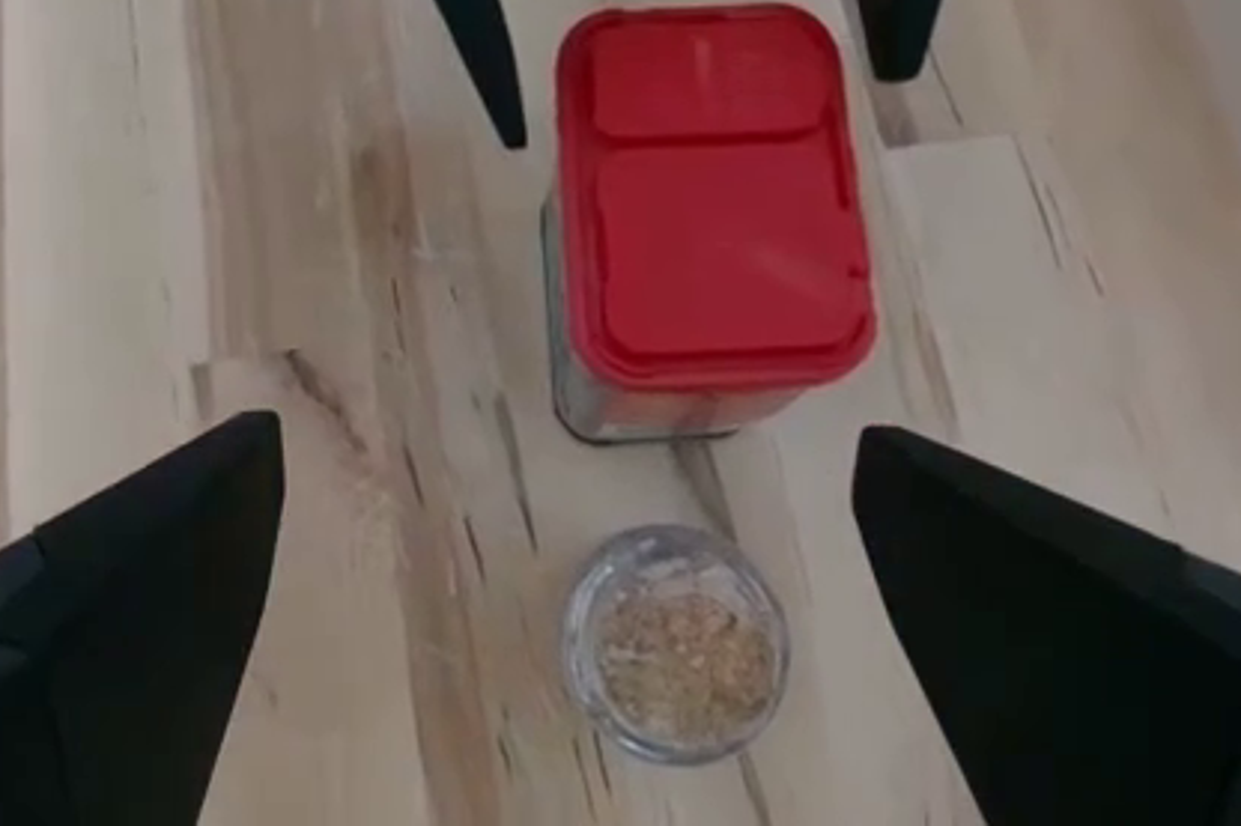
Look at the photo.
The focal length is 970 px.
Prompt: How wide is the lid from the gripper's point of view?
Response: The lid measures 0.047 m across.

Prompt: Where along the depth axis is the lid, counting from the camera?
Response: The picture puts the lid at a depth of 0.156 m.

